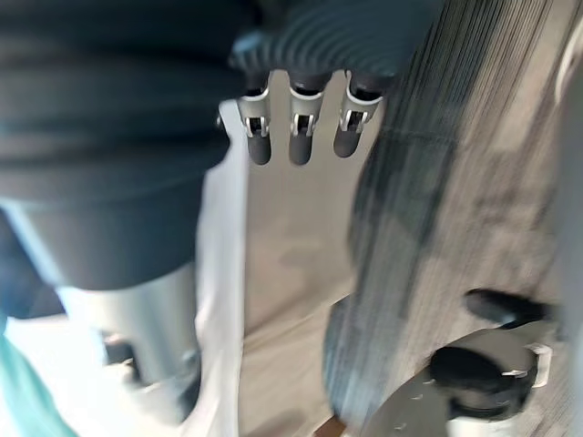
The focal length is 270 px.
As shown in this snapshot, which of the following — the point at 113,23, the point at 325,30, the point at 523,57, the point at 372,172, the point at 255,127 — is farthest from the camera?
the point at 372,172

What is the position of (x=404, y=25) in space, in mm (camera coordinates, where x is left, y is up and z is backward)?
(-31, 52, -70)

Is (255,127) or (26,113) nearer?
(26,113)

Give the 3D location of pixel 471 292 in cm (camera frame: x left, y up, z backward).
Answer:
(-37.9, -13.0, -55.8)

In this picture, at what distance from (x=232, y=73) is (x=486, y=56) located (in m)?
0.59

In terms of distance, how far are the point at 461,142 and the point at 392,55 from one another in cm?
53.6

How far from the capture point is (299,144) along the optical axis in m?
0.18

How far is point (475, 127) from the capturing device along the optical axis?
0.49 meters

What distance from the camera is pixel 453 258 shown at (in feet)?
1.86

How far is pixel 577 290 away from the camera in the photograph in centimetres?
19.8

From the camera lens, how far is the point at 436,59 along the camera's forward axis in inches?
19.83

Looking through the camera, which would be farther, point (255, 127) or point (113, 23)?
point (255, 127)

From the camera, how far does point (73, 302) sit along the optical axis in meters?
0.06

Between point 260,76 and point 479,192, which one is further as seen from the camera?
point 479,192

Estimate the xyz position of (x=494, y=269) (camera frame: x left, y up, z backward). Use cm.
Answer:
(-39.9, -7.9, -52.4)

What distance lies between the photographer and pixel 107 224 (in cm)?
5.4

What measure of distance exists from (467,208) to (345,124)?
0.50 meters

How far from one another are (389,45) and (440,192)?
56.0cm

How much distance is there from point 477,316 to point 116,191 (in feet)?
2.23

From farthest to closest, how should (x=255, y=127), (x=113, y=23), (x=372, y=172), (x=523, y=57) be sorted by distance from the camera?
(x=372, y=172) > (x=523, y=57) > (x=255, y=127) > (x=113, y=23)

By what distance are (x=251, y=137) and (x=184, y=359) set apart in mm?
110

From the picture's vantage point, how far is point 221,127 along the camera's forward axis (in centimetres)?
6.5

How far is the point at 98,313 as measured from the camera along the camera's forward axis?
6.3cm
